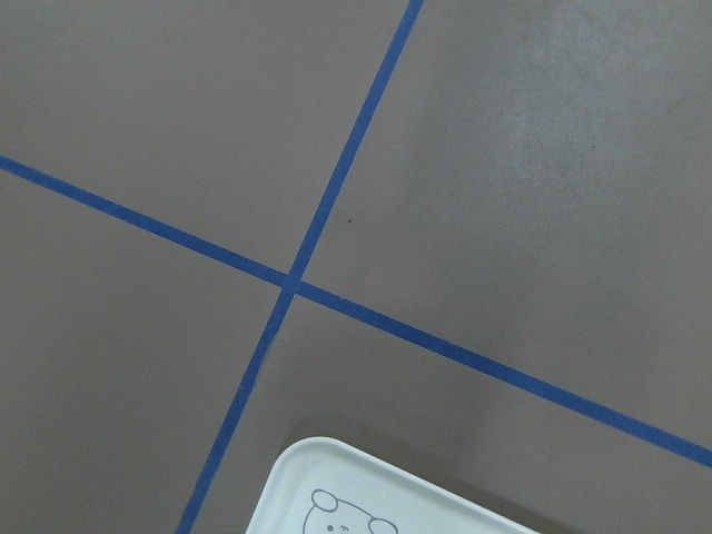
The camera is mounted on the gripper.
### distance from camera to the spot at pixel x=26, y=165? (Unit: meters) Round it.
I'd estimate 0.40m.

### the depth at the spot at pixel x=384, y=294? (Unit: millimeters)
It's roughly 356mm from the lens.

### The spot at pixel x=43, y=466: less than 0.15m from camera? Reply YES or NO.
NO

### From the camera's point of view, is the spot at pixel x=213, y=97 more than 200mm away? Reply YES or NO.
YES

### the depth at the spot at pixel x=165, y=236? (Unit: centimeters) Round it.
That's 38cm.

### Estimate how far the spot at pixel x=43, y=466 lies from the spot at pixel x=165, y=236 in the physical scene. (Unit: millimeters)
Close to 188mm.

